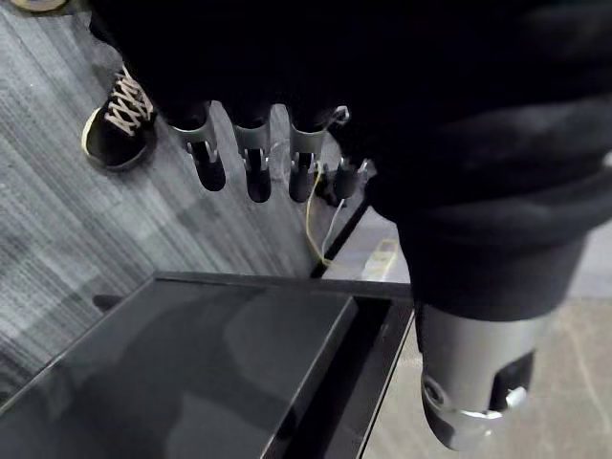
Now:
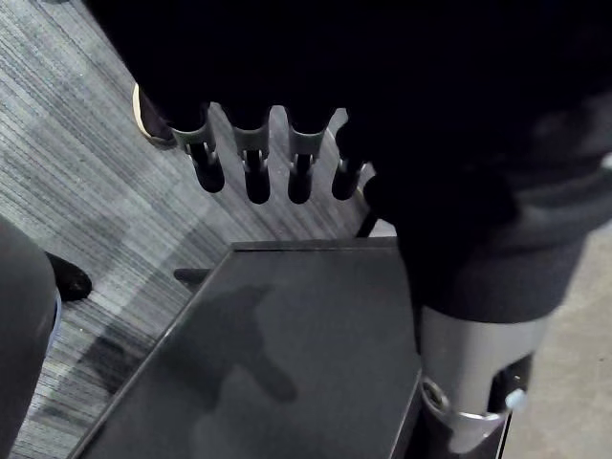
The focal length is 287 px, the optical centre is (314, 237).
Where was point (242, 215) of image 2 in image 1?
[185, 246]
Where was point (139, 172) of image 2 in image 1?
[75, 187]
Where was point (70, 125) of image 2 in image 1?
[7, 131]
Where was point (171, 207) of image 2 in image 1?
[105, 227]
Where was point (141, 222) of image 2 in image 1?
[65, 238]
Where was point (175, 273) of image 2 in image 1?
[95, 298]
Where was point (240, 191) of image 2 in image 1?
[187, 220]
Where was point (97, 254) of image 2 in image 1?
[3, 266]
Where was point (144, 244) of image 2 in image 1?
[64, 263]
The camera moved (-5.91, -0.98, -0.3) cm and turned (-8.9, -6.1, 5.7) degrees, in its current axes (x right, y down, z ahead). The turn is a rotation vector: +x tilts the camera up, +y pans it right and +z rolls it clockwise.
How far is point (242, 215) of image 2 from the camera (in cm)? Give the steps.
Same point in image 1: (185, 246)
Lens distortion: small
Corrected for the turn = (185, 246) rotated by (8.9, 6.1, -5.7) degrees = (219, 213)
Shift in x = 219 - 242 = -23 px
Pixels from centre = 219 - 314 = -95 px
Depth = (focal length * move right - pixels from centre * move ahead) / shift = (287 * (-5.91) - (-95) * (-0.3)) / (-23) = (-1696.17 - 28.5) / (-23) = -1724.67 / (-23) = 75.0 cm
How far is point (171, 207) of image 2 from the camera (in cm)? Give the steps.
Same point in image 1: (105, 227)
Lens distortion: small
Corrected for the turn = (105, 227) rotated by (8.9, 6.1, -5.7) degrees = (144, 202)
Shift in x = 144 - 171 = -27 px
Pixels from centre = 144 - 314 = -170 px
Depth = (focal length * move right - pixels from centre * move ahead) / shift = (287 * (-5.91) - (-170) * (-0.3)) / (-27) = (-1696.17 - 51) / (-27) = -1747.17 / (-27) = 64.7 cm
